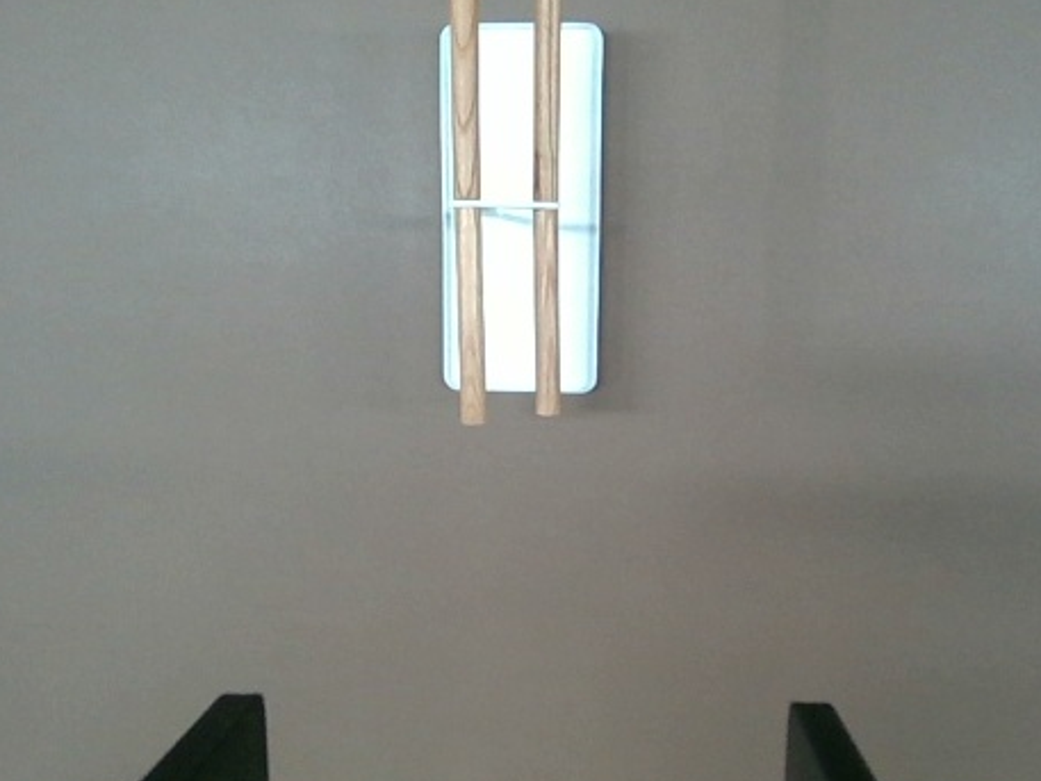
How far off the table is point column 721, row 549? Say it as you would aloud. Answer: zero centimetres
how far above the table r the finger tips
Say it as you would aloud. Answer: forty-six centimetres
